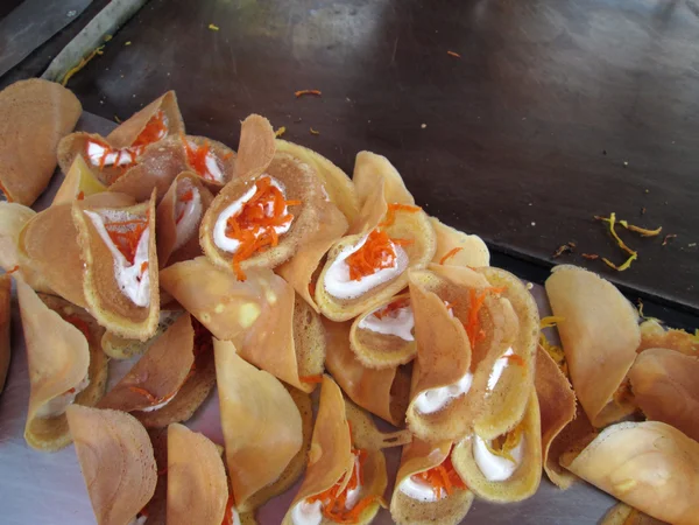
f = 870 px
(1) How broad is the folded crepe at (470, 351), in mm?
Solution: Something like 52 millimeters.
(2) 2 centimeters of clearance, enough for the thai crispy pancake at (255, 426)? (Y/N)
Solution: N
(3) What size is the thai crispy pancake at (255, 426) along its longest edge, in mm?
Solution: Around 74 millimeters long.
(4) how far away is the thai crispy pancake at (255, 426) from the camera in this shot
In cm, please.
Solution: The camera is 40.8 centimeters from the thai crispy pancake at (255, 426).
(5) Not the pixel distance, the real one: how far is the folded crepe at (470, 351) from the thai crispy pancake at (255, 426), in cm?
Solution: Estimated: 10.8 centimeters.
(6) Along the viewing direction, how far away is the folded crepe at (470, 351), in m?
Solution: 0.376 meters from the camera.
